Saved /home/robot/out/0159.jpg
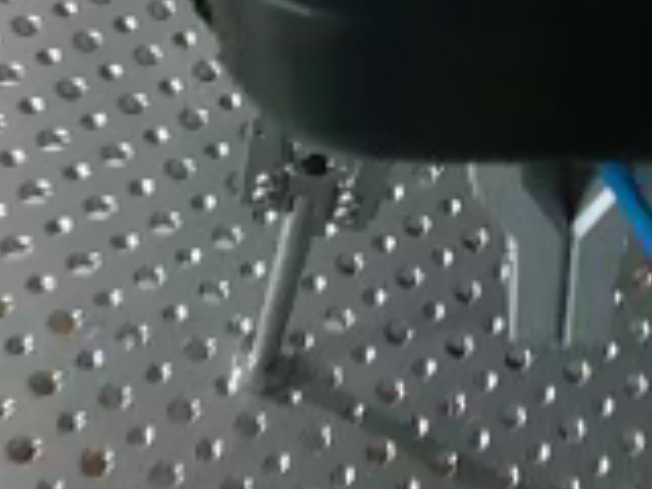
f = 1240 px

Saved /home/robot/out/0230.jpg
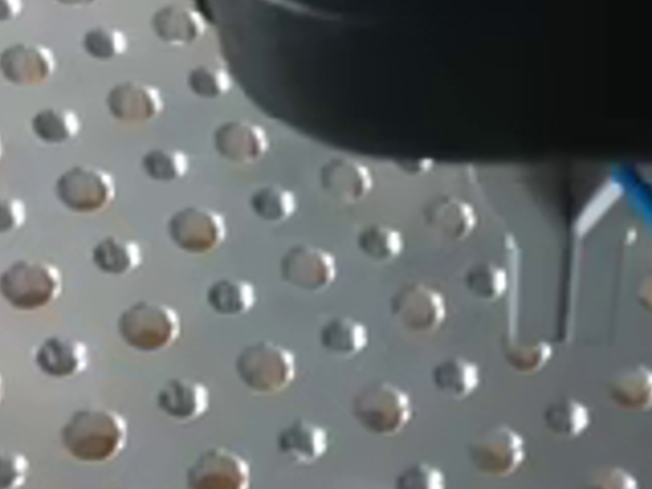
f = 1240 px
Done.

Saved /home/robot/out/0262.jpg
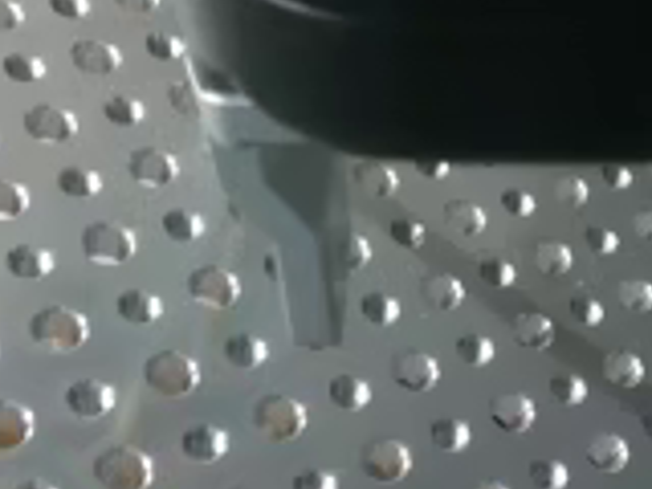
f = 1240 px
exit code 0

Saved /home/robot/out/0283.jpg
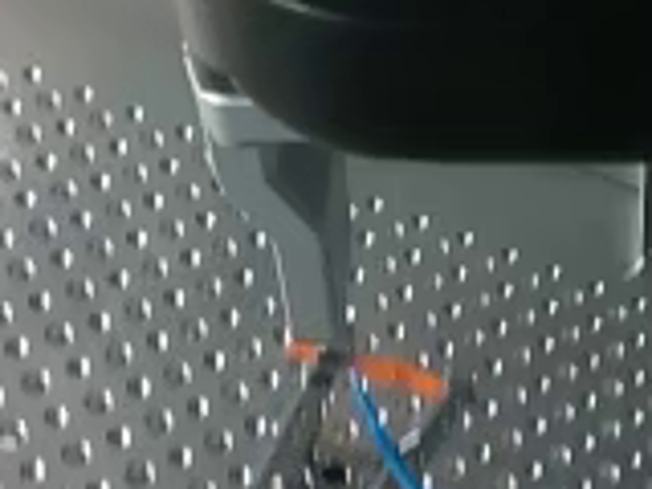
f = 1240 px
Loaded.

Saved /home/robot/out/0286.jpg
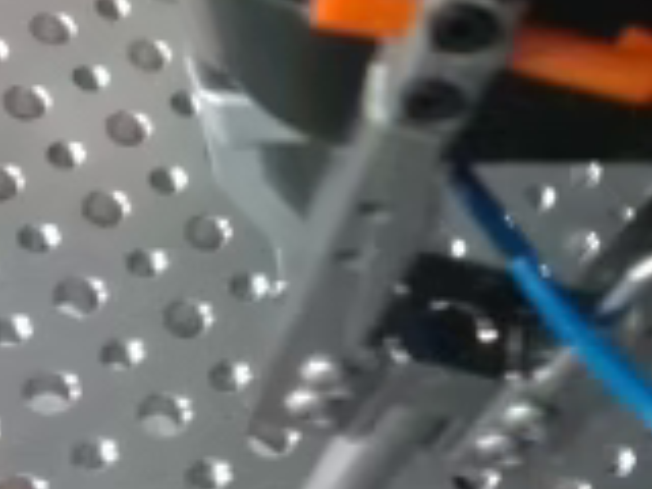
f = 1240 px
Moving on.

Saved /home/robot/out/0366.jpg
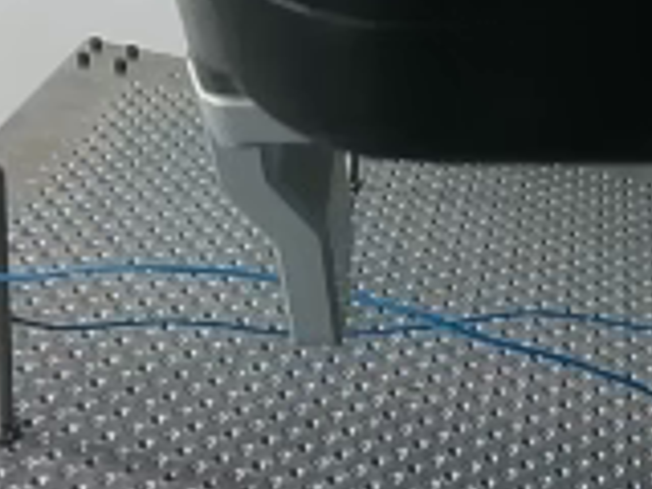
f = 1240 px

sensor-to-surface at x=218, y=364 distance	720mm.
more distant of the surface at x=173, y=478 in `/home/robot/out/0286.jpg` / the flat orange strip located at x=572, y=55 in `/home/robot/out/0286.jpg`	The surface at x=173, y=478 in `/home/robot/out/0286.jpg`.
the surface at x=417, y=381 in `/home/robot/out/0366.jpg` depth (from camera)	724mm.
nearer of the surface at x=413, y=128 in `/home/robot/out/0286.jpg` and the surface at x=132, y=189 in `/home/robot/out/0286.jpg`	The surface at x=413, y=128 in `/home/robot/out/0286.jpg`.
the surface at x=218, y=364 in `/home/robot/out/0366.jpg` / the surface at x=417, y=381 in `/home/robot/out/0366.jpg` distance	115mm.
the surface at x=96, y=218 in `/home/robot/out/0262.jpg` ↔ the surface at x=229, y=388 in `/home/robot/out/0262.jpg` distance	41mm.
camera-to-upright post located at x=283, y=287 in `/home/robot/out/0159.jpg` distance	329mm.
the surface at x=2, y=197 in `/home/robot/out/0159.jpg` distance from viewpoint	397mm.
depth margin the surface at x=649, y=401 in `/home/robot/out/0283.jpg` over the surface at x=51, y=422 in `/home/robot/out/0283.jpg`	73mm.
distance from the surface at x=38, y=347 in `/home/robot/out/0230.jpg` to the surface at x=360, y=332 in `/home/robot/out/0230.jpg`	51mm.
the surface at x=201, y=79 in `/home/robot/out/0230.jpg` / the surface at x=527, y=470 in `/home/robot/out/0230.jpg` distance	94mm.
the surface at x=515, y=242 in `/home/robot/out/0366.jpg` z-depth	865mm.
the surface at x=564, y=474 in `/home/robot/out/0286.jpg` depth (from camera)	241mm.
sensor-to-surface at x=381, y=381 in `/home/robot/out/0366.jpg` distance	721mm.
